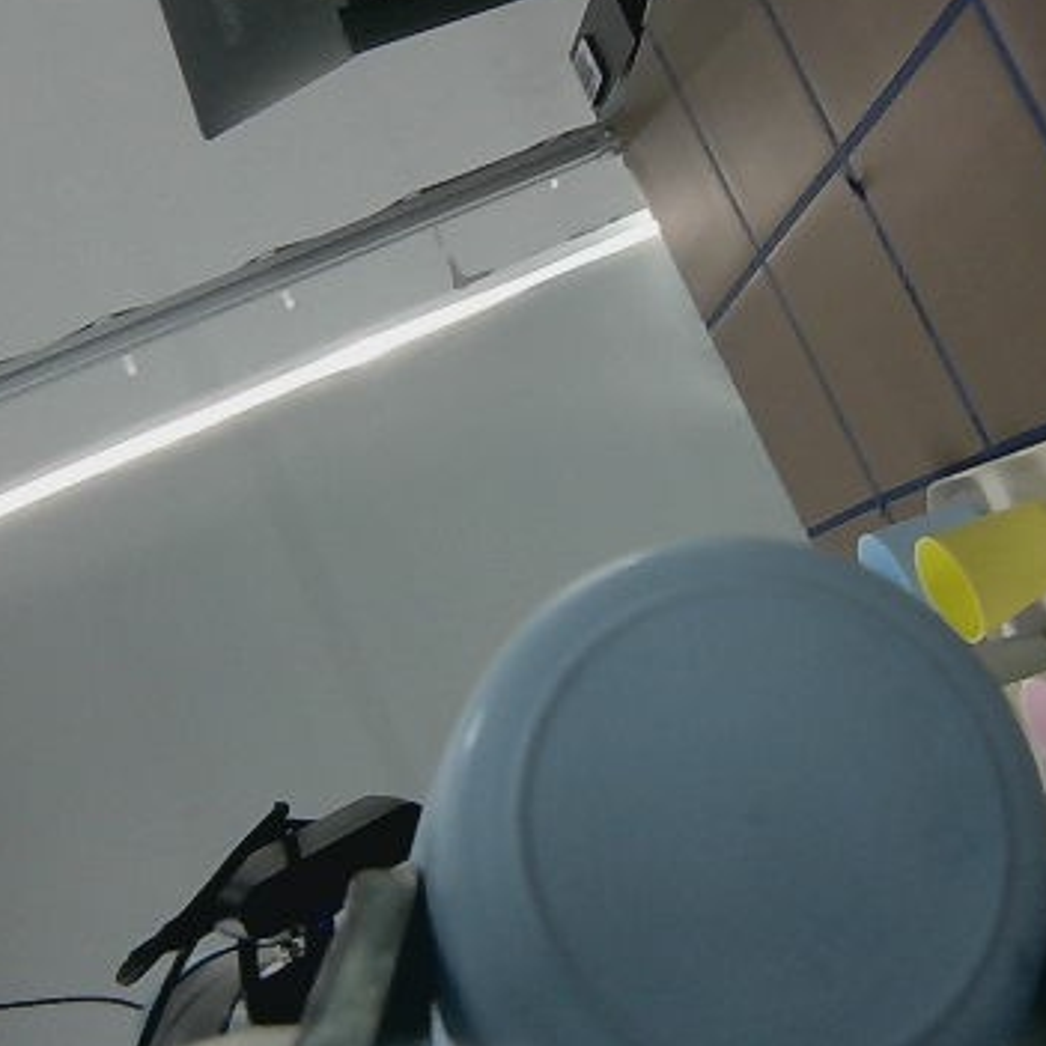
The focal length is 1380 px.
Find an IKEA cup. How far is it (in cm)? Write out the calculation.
Pixel: (984, 567)
Opposite edges: (975, 522), (1021, 613)
Apparent span = √((1021 - 975)² + (613 - 522)²) = 102 px
True span ≈ 6.7 cm
Distance = focal length · true span / apparent span = 1380 · 6.7 / 102 = 90.6 cm
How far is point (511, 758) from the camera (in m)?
0.136
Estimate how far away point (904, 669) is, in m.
0.140
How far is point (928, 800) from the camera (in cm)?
13.5
